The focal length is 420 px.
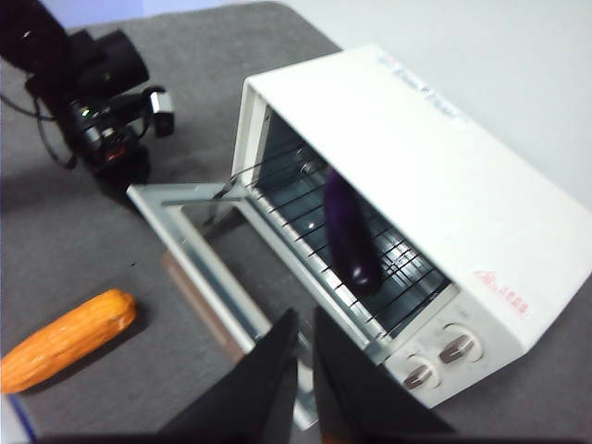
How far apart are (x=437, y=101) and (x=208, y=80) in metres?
0.425

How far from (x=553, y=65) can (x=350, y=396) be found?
0.733 metres

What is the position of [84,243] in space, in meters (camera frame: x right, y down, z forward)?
(-0.259, 0.027, 0.497)

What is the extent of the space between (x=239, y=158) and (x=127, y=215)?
6.58 inches

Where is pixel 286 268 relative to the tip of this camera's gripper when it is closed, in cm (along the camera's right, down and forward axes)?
(-2.3, 3.3, 42.3)

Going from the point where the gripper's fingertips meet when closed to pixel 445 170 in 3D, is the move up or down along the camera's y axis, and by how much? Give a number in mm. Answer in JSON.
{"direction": "up", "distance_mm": 80}

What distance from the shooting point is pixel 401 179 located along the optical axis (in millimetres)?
394

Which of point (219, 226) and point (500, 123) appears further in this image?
point (500, 123)

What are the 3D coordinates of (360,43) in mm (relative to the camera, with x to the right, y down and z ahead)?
(122, -381, 895)

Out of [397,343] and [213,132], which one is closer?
[397,343]

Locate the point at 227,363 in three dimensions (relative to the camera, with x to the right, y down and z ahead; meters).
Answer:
(-0.082, 0.155, 0.452)

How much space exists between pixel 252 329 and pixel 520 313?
0.705ft

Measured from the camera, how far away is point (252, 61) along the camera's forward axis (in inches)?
32.21

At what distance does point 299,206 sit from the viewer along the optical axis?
57.3 centimetres

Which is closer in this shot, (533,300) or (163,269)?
(533,300)

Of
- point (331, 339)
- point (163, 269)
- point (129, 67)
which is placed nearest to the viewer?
point (331, 339)

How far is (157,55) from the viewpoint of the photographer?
75.3 centimetres

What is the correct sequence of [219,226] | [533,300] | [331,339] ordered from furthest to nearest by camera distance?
[219,226] > [533,300] > [331,339]

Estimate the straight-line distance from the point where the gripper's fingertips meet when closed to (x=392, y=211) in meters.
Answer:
0.258

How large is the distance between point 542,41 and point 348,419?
2.431 ft

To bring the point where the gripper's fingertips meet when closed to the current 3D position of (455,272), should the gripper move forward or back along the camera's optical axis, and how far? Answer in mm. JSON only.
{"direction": "forward", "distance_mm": 215}

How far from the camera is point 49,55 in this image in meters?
0.375

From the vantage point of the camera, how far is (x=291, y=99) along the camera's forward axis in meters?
0.429

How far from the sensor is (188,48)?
791 millimetres

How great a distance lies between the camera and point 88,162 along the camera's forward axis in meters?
0.453

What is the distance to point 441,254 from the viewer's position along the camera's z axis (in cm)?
34.6

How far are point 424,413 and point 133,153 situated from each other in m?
0.465
